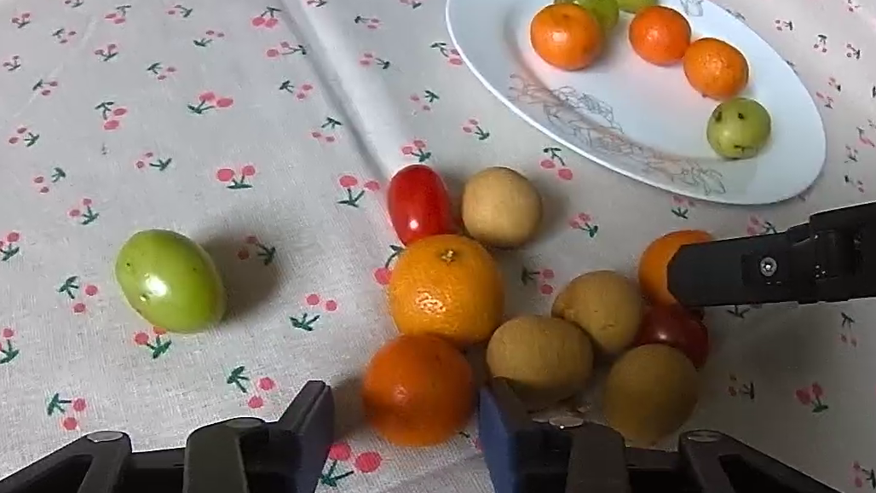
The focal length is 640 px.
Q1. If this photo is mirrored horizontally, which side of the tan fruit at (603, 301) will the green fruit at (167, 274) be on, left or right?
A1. right

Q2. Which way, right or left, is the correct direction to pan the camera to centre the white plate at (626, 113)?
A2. right

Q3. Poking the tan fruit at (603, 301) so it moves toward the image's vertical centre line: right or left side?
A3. right

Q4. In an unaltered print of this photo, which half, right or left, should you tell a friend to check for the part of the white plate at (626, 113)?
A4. right

